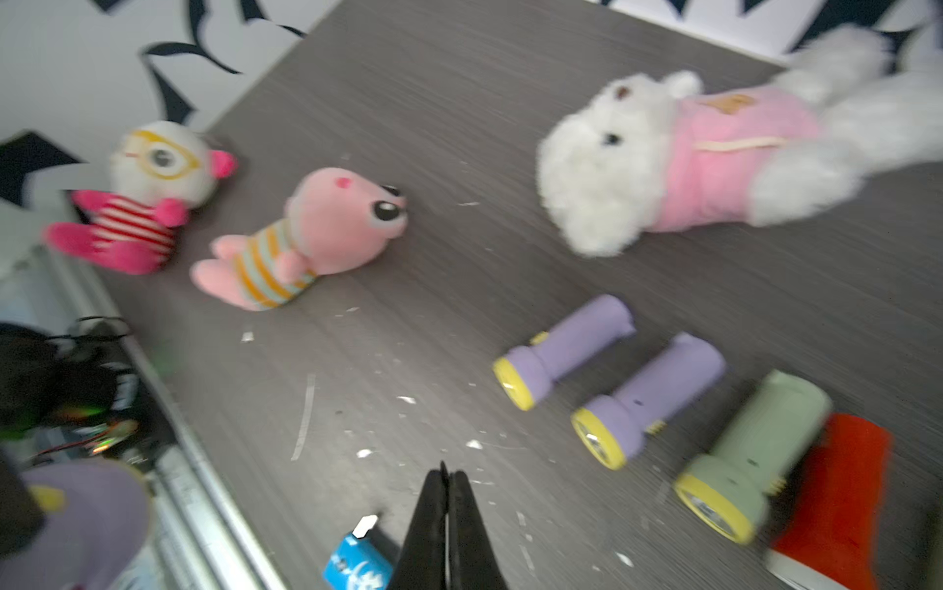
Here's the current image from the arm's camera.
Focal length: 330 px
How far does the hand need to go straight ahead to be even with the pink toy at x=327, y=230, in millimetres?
237 millimetres
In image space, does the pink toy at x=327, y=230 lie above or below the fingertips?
above
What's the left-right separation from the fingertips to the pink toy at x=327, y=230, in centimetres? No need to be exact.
12 centimetres left
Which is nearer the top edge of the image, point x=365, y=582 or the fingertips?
the fingertips
